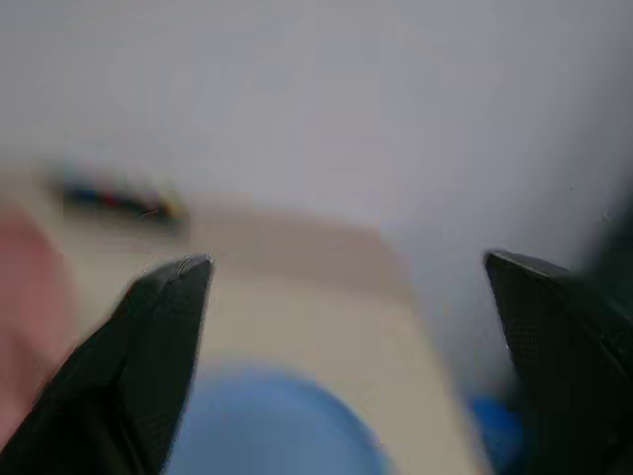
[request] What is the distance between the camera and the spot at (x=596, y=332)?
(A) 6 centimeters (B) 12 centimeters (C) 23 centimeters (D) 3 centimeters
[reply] A
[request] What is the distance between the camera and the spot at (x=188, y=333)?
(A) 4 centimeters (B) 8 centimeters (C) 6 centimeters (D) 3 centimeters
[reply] B
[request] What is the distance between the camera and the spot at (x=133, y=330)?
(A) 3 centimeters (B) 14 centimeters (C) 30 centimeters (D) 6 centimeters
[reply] D
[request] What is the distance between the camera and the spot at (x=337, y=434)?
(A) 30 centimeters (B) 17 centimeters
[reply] A
